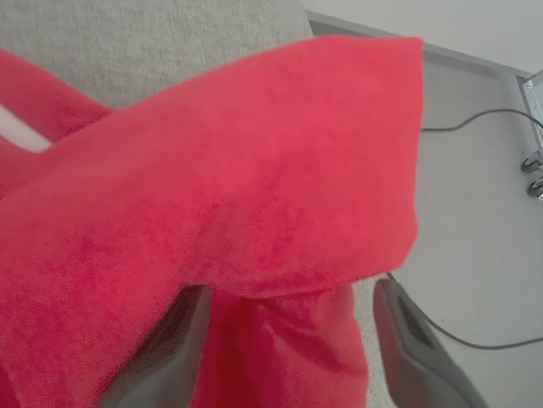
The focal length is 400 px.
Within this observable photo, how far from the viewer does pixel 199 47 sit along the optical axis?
0.232m

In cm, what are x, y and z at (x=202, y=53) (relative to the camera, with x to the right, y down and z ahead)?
(-3.9, -8.4, 23.0)

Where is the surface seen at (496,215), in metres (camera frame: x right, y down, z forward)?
(0.427, 0.023, 0.748)

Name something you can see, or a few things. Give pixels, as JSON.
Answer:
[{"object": "garment", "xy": [87, 256]}]

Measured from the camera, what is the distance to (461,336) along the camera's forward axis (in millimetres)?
632

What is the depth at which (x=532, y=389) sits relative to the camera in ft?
2.197

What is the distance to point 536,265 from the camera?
756mm

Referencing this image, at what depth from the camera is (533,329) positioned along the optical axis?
0.704 m

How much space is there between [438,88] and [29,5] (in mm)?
747

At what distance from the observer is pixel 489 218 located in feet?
2.422

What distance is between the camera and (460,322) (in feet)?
2.102

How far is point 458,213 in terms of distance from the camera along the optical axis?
0.708m

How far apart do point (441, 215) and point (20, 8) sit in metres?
0.658
